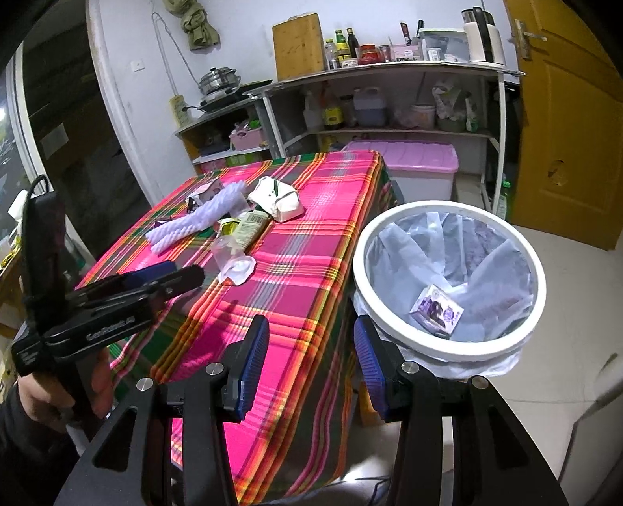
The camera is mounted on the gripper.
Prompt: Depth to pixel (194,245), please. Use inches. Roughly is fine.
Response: 14 in

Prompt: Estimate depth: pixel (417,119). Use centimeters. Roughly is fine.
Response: 97 cm

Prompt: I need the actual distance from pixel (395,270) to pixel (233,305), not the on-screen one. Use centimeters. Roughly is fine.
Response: 24 cm

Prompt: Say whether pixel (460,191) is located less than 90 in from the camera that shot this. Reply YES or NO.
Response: YES

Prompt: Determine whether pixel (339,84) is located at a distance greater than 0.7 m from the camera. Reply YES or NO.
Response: YES

